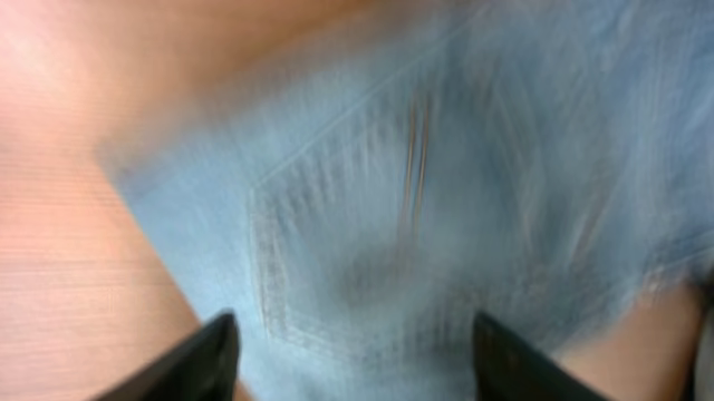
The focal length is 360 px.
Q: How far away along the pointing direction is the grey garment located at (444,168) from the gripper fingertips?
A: ~5.1 in
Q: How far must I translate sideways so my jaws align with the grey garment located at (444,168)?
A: 2.0 in right
